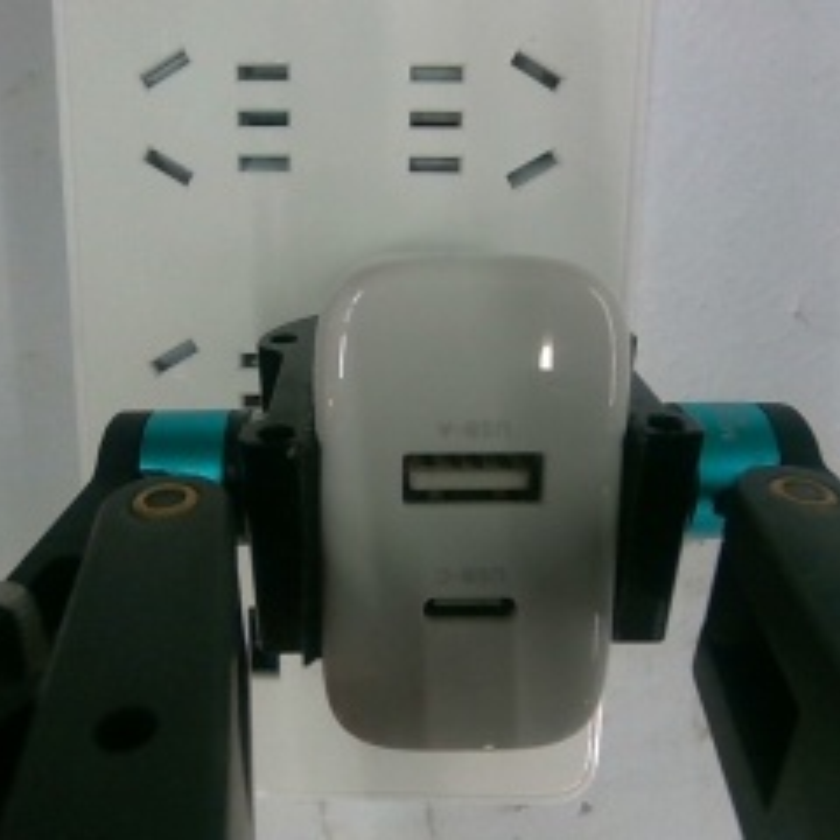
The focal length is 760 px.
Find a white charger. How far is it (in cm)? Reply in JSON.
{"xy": [474, 344], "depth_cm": 6.8}
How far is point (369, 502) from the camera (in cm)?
7.1
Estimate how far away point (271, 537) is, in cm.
7.3
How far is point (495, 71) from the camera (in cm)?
10.9
